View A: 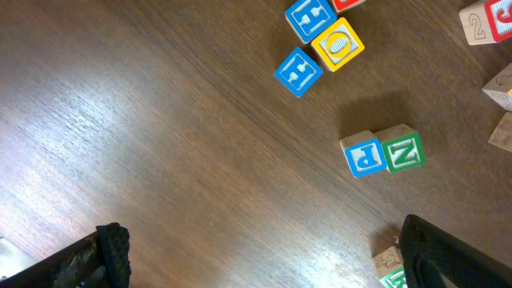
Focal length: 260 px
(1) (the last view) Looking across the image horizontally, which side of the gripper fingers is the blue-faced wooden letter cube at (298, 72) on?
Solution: Right.
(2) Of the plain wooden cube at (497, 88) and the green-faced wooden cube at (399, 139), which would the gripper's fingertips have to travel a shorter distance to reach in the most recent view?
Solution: The green-faced wooden cube.
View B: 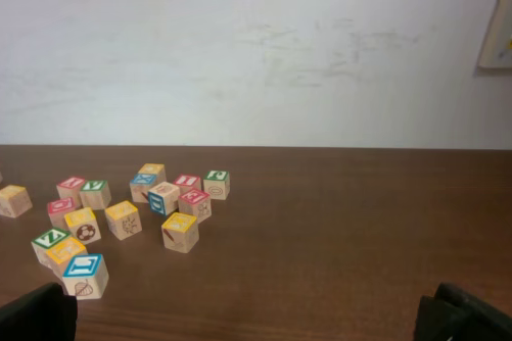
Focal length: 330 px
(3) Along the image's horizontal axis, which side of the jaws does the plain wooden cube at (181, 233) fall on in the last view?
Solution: Left.
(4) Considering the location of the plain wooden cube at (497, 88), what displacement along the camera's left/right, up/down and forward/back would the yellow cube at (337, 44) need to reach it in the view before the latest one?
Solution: Right by 13.1cm; down by 3.4cm; forward by 0.4cm.
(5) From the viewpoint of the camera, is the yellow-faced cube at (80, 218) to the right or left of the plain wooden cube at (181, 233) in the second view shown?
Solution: Left.
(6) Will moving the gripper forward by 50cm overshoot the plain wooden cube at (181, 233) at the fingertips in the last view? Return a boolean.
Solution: True
